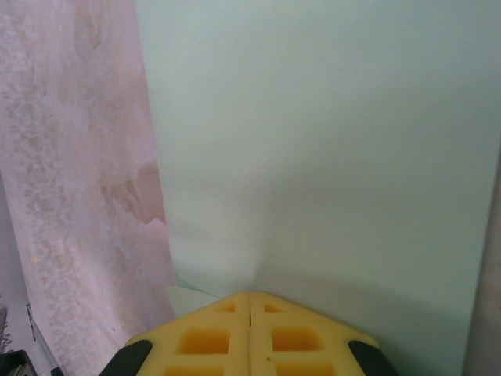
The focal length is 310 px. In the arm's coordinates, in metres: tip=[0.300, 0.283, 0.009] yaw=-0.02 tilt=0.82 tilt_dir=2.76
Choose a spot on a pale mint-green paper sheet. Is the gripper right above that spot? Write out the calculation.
Pale mint-green paper sheet: at (327, 129)
Where the gripper would land: (258, 304)
Error right in the picture ≈ 0.022 m
Error up in the picture ≈ 0.053 m
Picture right, in the arm's axes = (cos(yaw), sin(yaw)) = (cos(-0.02), sin(-0.02)) = (1.000, -0.020)
Picture up, in the arm's axes = (-sin(yaw), cos(yaw)) = (0.020, 1.000)
Move = error right * picture right + error up * picture up = 0.022 * (1.000, -0.020) + 0.053 * (0.020, 1.000) = (0.023, 0.053) m
Target = tip + move = (0.300, 0.283) + (0.023, 0.053) = (0.323, 0.336) m
Distance to move = sqrt(0.023^2 + 0.053^2) = 0.058 m
Lined up (within 0.02 m)? 0.058 >= 0.02, so no
